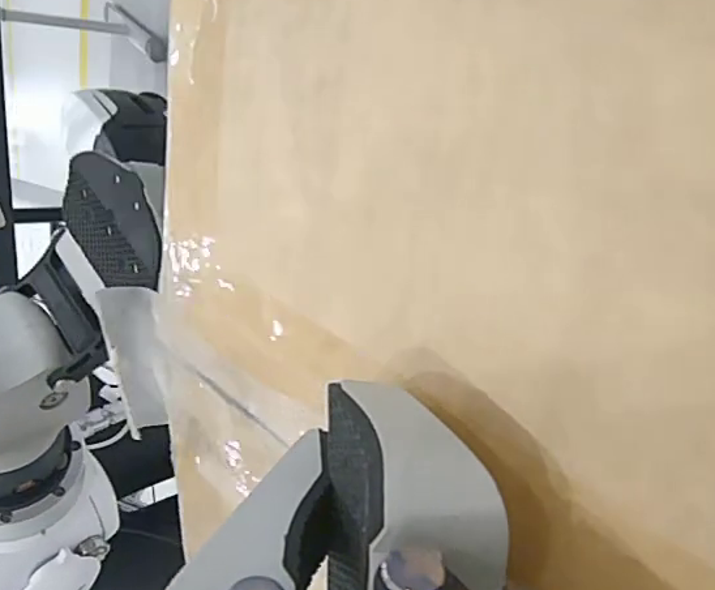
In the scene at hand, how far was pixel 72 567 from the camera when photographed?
12.78 inches

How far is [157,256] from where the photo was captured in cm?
21.6

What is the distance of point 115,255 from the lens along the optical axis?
22.2 cm

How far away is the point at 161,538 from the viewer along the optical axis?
78.4 cm

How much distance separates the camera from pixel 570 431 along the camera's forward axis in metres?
0.099
